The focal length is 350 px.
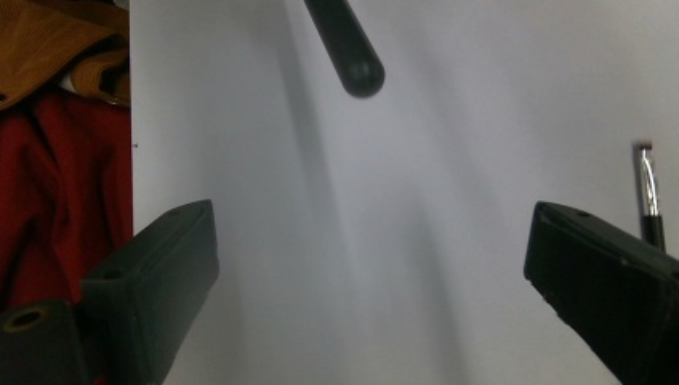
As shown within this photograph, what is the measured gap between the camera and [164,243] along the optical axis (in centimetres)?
7.2

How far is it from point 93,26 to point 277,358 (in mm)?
246

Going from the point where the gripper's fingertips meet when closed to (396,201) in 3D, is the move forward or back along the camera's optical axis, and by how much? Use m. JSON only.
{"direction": "forward", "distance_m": 0.054}

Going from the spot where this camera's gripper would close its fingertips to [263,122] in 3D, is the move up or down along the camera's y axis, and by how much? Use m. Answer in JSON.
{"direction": "up", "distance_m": 0.042}

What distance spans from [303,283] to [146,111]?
0.121m

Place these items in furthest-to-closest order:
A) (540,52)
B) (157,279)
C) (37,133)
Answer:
(37,133) → (540,52) → (157,279)

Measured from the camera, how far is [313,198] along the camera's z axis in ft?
0.553

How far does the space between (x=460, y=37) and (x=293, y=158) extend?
0.351 ft

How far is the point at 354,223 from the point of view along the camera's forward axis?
16.5cm

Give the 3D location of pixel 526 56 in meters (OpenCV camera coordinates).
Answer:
(0.096, -0.068, 0.176)

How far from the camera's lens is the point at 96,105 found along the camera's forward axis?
0.240 meters

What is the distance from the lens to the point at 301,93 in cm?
18.0

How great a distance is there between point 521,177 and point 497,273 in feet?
0.154

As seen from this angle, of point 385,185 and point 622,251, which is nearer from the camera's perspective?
point 622,251

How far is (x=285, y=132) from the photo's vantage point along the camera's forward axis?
6.93 inches

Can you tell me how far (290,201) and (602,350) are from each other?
0.420ft

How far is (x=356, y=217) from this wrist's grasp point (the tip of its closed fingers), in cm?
5.4

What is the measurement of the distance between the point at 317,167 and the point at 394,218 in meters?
0.045

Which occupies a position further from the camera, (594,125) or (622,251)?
(594,125)

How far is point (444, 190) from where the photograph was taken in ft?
0.544

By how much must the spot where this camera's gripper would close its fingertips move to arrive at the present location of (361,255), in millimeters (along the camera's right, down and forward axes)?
(2, 23, 50)

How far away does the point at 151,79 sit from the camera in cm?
18.5

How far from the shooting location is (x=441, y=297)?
0.513 ft

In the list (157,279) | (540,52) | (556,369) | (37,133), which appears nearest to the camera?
(157,279)

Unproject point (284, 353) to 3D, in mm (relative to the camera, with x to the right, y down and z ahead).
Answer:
(-24, 73, 156)

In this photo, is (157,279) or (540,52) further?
(540,52)

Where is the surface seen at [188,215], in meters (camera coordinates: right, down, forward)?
(-0.037, 0.006, 0.085)
